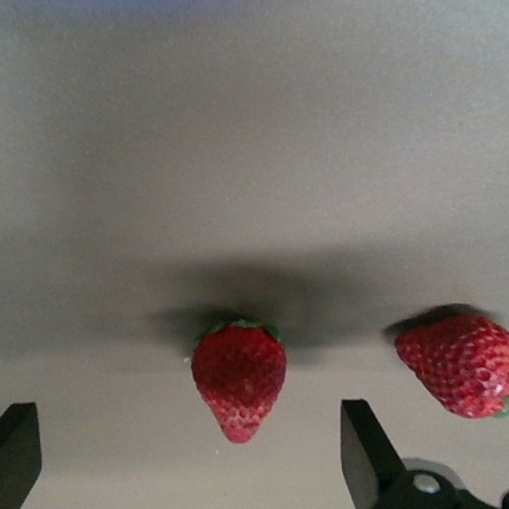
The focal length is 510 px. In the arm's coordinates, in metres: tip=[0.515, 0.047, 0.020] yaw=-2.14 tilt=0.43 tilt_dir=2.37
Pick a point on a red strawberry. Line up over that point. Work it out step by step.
Red strawberry: pixel (240, 357)
Spot straight below the gripper: (200, 352)
Offset right in the picture ≈ 0.015 m
Offset up in the picture ≈ 0.018 m
Picture right, in the arm's axes = (cos(yaw), sin(yaw)) = (cos(-2.14), sin(-2.14)) = (-0.539, -0.842)
Picture up, in the arm's axes = (-sin(yaw), cos(yaw)) = (0.842, -0.539)
Move = offset right · picture right + offset up · picture up = 0.015 · (-0.539, -0.842) + 0.018 · (0.842, -0.539) = (0.007, -0.022) m
New position = tip + move = (0.515, 0.047) + (0.007, -0.022) = (0.522, 0.025) m
Length of the move = √(0.007² + (-0.022)²) = 0.023 m
Lined up already (within 0.02 m)? 0.023 ≥ 0.02, so no
